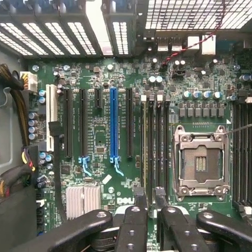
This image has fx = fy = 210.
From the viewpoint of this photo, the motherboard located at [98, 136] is 28.0 centimeters away.
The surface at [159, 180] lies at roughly 27.4 centimeters from the camera.
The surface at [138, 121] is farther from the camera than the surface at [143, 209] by 16.6 centimeters.
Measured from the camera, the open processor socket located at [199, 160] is 27.3 centimeters away.
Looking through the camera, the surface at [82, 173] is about 28.1 centimeters away.
